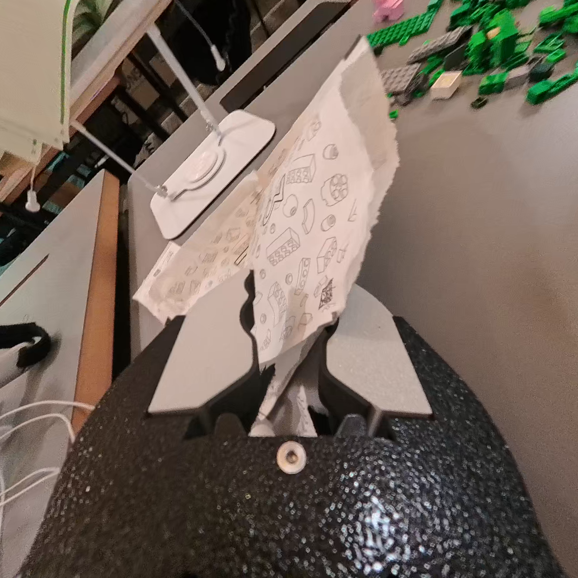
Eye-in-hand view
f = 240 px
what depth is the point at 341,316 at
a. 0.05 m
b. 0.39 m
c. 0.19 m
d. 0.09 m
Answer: d
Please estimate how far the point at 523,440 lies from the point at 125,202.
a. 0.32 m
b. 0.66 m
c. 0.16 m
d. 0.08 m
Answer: b
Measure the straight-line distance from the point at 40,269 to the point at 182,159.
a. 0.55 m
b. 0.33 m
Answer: b
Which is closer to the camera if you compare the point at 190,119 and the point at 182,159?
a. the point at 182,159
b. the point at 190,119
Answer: a
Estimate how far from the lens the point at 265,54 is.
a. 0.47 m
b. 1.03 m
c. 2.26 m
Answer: a
